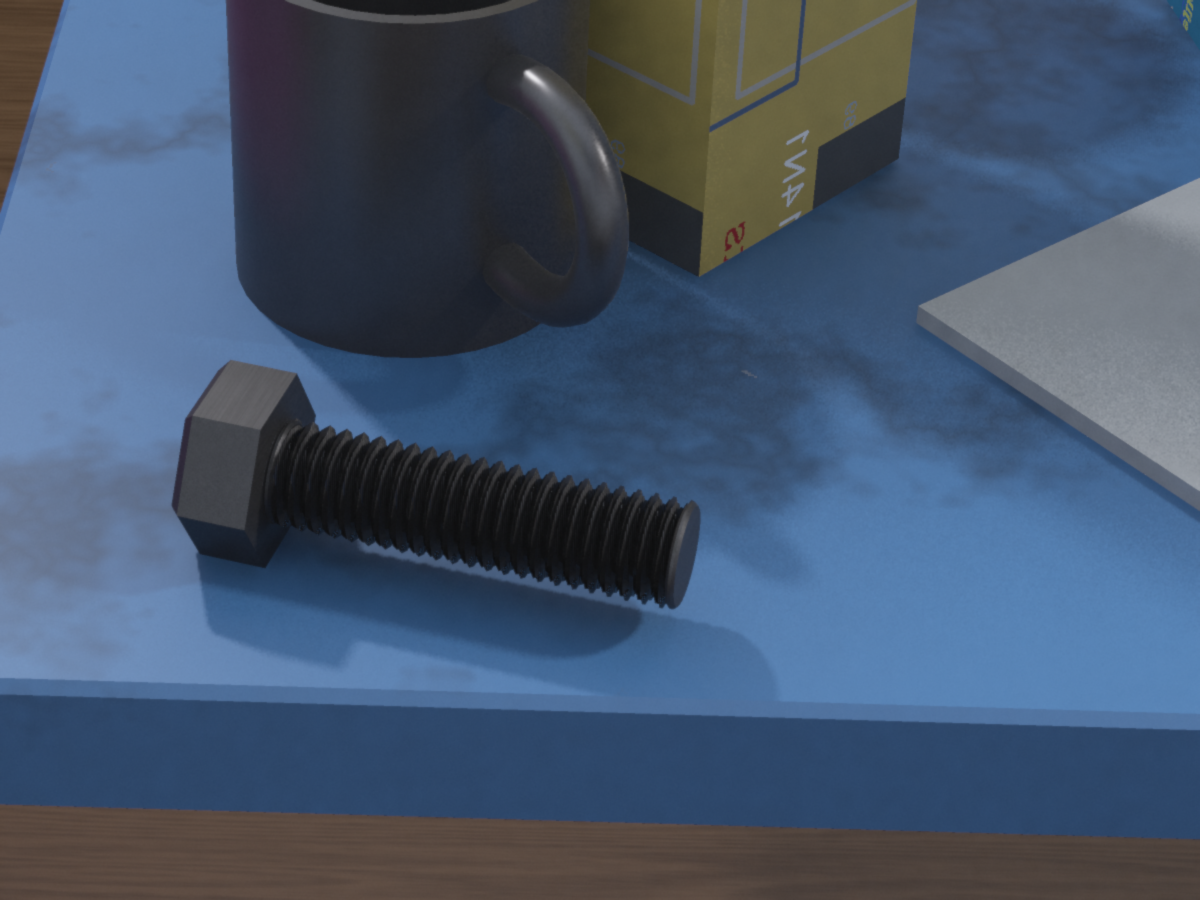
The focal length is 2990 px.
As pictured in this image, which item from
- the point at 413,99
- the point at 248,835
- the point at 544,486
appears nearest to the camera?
the point at 544,486

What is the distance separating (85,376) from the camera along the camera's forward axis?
58.5 cm

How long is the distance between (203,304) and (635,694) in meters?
0.144

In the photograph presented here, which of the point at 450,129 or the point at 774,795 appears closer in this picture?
the point at 774,795

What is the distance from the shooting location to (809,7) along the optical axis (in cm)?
60.7

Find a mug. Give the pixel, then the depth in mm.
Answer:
[420,171], 568 mm

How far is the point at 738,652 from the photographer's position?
20.71 inches

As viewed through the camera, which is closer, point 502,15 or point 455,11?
point 502,15

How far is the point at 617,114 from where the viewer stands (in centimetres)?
61.6

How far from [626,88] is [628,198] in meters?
0.026

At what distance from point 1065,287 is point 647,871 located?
3.056 feet

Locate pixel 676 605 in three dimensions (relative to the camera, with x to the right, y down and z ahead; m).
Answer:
(0.013, 0.027, 0.521)

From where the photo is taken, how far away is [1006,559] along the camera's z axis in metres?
0.550

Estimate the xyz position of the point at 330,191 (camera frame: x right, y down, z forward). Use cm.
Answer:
(-5.2, -5.0, 57.3)

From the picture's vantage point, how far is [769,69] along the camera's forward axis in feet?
1.987

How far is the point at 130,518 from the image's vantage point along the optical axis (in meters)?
0.550

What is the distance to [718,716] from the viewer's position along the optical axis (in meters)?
0.516

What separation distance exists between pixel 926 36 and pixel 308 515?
0.246 m
